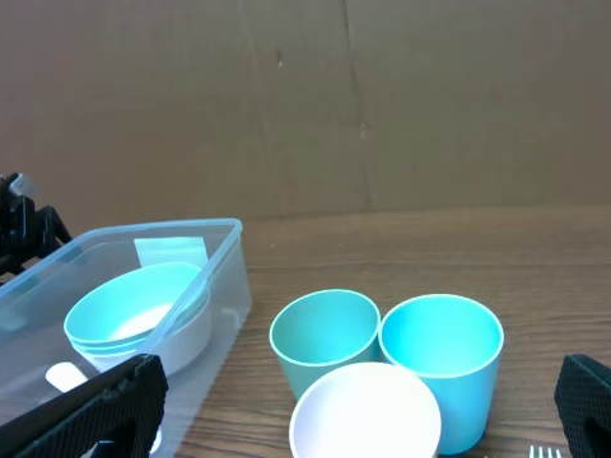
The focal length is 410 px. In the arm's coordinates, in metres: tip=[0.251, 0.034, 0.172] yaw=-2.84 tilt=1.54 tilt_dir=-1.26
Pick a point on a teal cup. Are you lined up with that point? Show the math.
Teal cup: pixel (442, 337)
Spot straight below the gripper: below the image
Offset right in the image ≈ 0.045 m
Offset up in the image ≈ 0.162 m
Image right, in the arm's axes = (cos(yaw), sin(yaw)) = (cos(-2.84), sin(-2.84)) = (-0.955, -0.297)
Image up, in the arm's axes = (-sin(yaw), cos(yaw)) = (0.297, -0.955)
Move = offset right × image right + offset up × image up = 0.045 × (-0.955, -0.297) + 0.162 × (0.297, -0.955) = (0.005, -0.168) m
Target = tip + move = (0.251, 0.034) + (0.005, -0.168) = (0.256, -0.134) m
Length of the move = √(0.005² + (-0.168)²) = 0.168 m
Lined up (within 0.02 m)? 0.168 ≥ 0.02, so no
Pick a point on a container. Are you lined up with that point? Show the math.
Container: pixel (9, 339)
Spot straight below the gripper: below the image
Offset right in the image ≈ -0.313 m
Offset up in the image ≈ 0.197 m
Image right, in the arm's axes = (cos(yaw), sin(yaw)) = (cos(-2.84), sin(-2.84)) = (-0.955, -0.297)
Image up, in the arm's axes = (-sin(yaw), cos(yaw)) = (0.297, -0.955)
Move = offset right × image right + offset up × image up = -0.313 × (-0.955, -0.297) + 0.197 × (0.297, -0.955) = (0.357, -0.095) m
Target = tip + move = (0.251, 0.034) + (0.357, -0.095) = (0.608, -0.061) m
Length of the move = √(0.357² + (-0.095)²) = 0.369 m
Lined up (within 0.02 m)? 0.369 ≥ 0.02, so no
